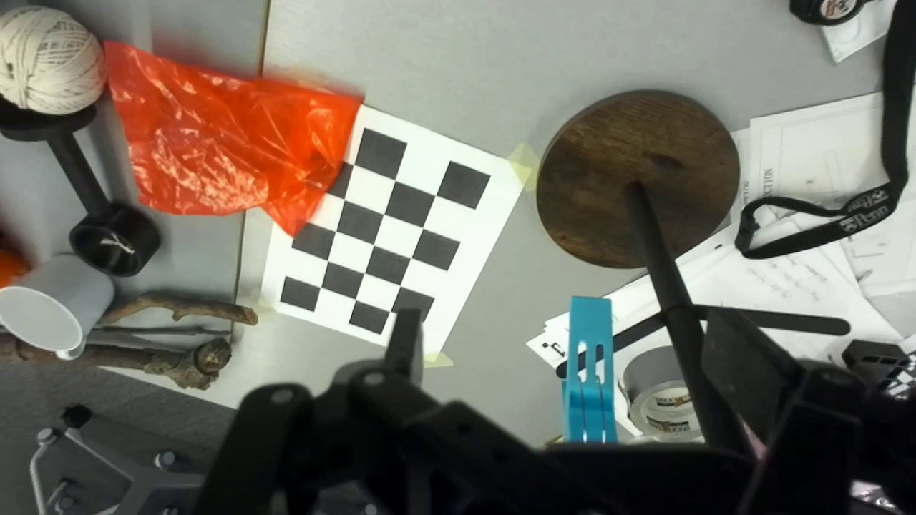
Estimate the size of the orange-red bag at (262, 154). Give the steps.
Real span: about 18.5 cm
Edge pixels: (123, 123), (338, 172)
Apparent span = sqrt((338 - 123)^2 + (172 - 123)^2) = 221 px
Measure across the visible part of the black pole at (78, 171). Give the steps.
Real span: about 9.0 cm
Edge pixels: (58, 135), (104, 217)
Apparent span = sqrt((104 - 58)^2 + (217 - 135)^2) = 94 px
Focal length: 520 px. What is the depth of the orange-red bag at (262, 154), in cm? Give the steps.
Distance = focal length * real span / apparent span = 520 * 18.5 / 221 = 43.5 cm
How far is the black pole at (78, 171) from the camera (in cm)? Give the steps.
Distance = focal length * real span / apparent span = 520 * 9.0 / 94 = 49.8 cm
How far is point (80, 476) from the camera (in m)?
2.344
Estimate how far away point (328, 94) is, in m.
0.443
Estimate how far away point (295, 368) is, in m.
0.669
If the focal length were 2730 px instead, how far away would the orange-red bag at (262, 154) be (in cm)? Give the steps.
Distance = focal length * real span / apparent span = 2730 * 18.5 / 221 = 228.5 cm
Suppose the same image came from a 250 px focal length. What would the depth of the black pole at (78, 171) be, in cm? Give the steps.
Distance = focal length * real span / apparent span = 250 * 9.0 / 94 = 23.9 cm
